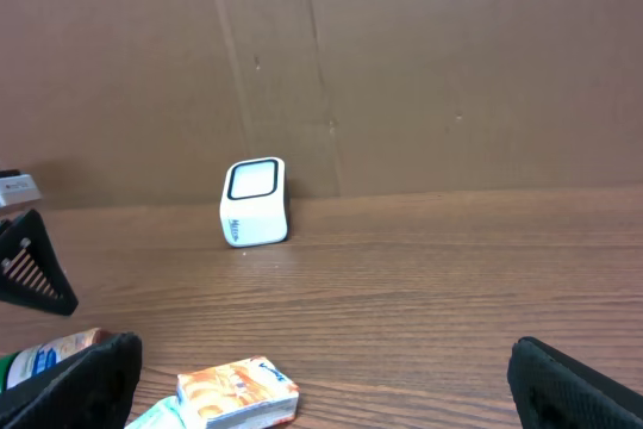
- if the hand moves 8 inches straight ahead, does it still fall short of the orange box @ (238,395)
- nope
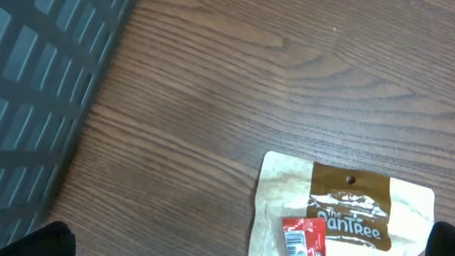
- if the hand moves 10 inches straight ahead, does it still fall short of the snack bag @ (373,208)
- nope
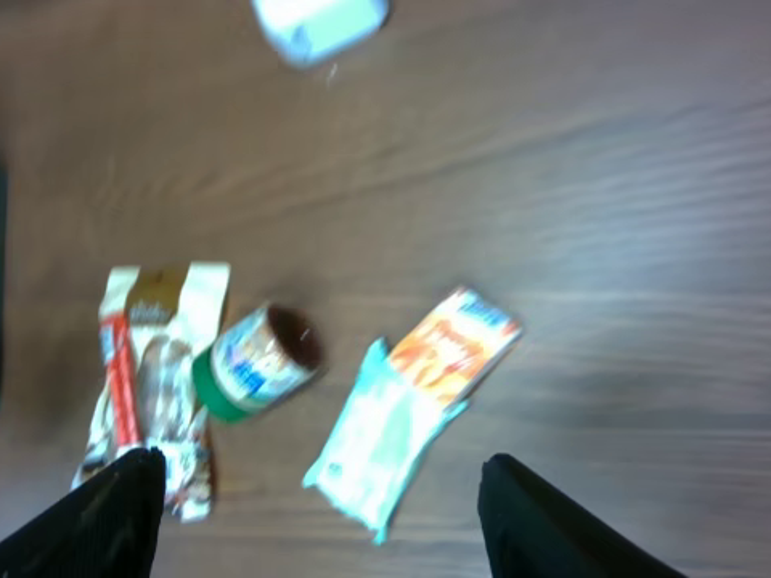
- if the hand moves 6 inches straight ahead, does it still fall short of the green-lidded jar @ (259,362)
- yep
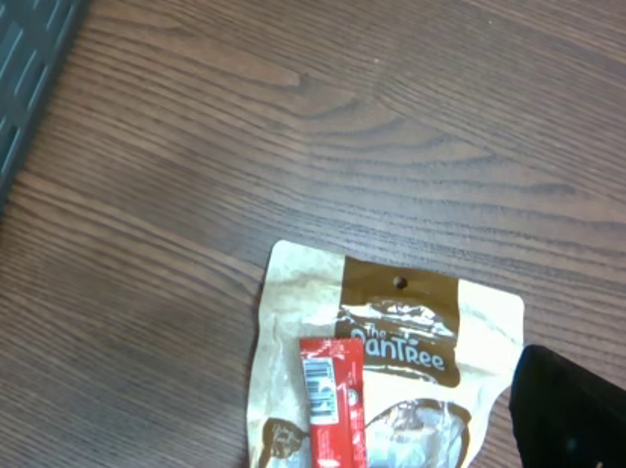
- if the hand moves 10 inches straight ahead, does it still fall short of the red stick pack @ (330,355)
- nope
